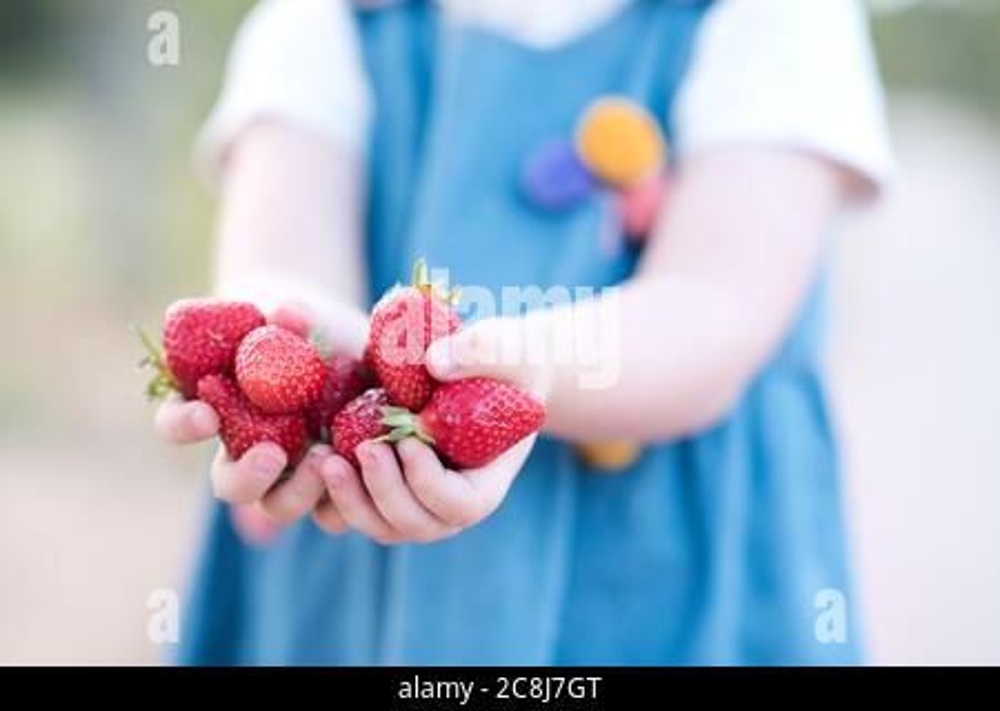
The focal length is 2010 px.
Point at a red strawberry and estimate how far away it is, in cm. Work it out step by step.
Position in the image: (470, 421)
Opposite edges: (387, 425), (543, 414)
Apparent span = √((543 − 387)² + (425 − 414)²) = 156 px
Physical span ≈ 4.0 cm
Depth = focal length × physical span ÷ apparent span = 2010 × 4.0 ÷ 156 = 51.5 cm
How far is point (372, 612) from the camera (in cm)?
65.9
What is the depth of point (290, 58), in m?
0.694
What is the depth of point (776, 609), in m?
0.660
